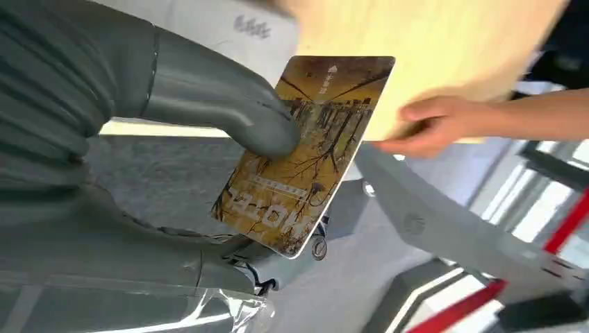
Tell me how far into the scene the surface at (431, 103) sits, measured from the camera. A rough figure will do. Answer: 0.36 meters
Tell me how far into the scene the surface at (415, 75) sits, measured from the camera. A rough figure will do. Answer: 0.34 meters
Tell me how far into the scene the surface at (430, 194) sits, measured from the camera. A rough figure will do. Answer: 1.21 meters
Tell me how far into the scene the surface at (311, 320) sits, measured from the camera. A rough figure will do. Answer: 2.39 meters
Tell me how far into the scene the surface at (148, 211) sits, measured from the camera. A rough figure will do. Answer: 1.09 meters
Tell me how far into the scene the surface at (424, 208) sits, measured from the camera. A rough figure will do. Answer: 1.15 meters
